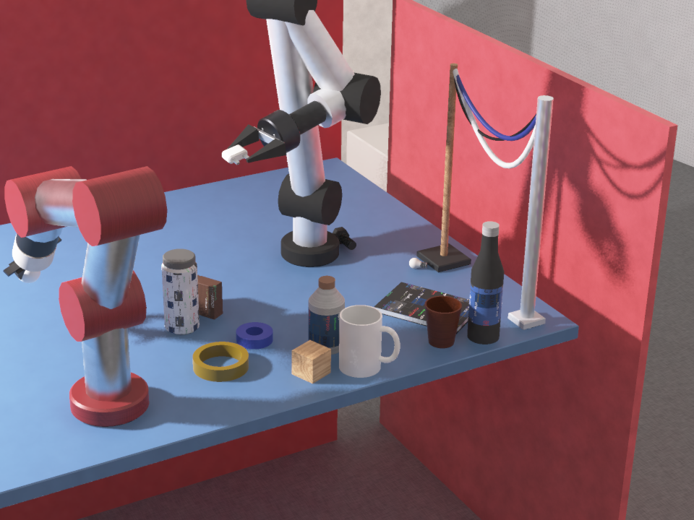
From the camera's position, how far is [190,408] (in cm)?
231.3

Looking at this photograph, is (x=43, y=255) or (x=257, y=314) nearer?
(x=43, y=255)

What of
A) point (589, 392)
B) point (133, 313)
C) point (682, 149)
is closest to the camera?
point (133, 313)

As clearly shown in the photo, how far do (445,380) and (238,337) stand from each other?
102.4 centimetres

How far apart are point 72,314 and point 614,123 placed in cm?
110.4

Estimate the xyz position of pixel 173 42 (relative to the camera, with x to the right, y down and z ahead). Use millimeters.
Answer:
(-381, -477, 2979)

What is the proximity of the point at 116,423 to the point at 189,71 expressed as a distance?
3.404 ft

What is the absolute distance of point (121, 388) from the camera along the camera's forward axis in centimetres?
226.7

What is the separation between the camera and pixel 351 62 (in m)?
4.960

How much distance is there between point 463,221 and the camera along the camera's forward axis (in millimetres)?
3176

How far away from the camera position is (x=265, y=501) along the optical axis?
344.9cm

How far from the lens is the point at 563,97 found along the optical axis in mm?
2742

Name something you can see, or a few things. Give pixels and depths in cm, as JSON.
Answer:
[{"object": "bottle", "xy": [486, 289], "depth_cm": 247.0}, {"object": "jar", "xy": [180, 292], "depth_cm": 248.7}]

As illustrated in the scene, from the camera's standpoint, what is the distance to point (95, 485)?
11.018 ft

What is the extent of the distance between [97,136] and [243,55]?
1.247 ft

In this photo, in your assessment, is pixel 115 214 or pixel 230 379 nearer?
pixel 115 214

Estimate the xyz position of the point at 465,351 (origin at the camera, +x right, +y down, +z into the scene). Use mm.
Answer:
(218, 168, 2498)

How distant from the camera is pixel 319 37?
2.511 metres
